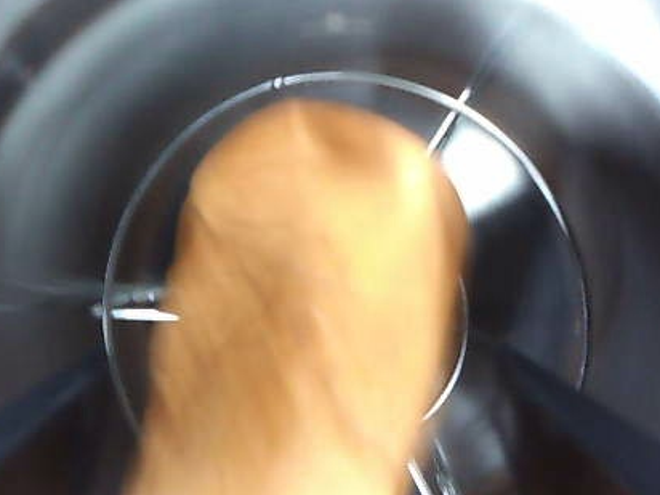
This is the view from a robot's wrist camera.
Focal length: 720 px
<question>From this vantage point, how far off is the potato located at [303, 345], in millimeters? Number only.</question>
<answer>112</answer>
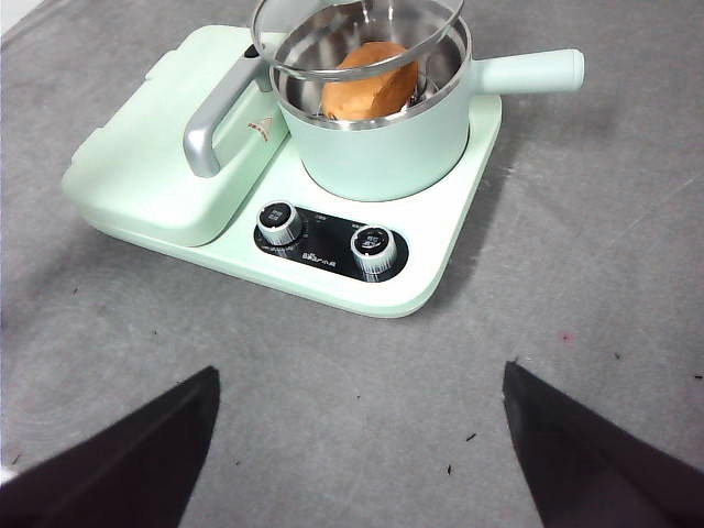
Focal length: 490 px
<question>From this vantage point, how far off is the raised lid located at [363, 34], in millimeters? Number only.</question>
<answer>414</answer>
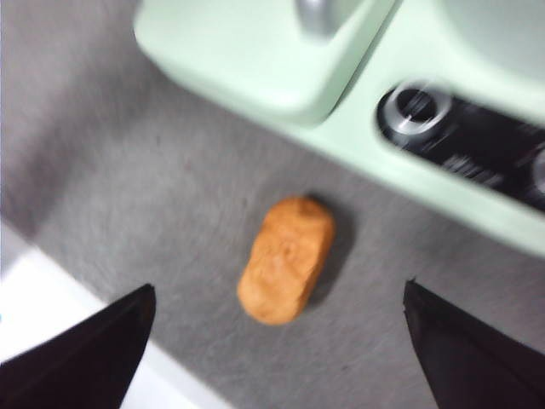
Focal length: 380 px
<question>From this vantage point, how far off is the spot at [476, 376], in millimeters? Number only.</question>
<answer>85</answer>
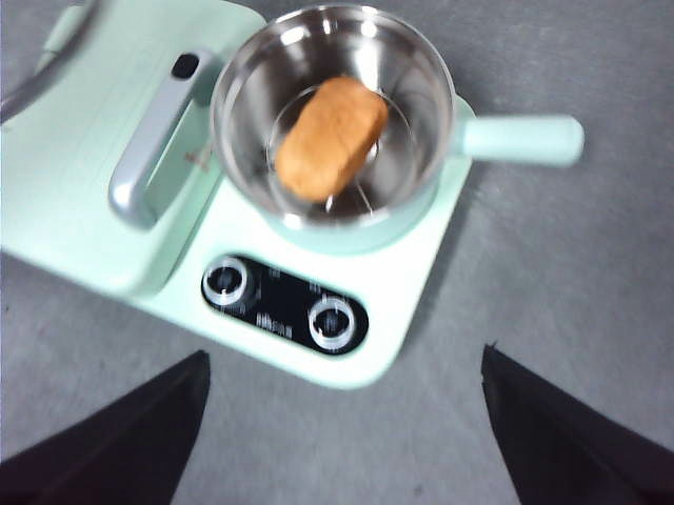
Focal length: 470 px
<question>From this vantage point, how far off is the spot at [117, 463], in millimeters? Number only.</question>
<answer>82</answer>
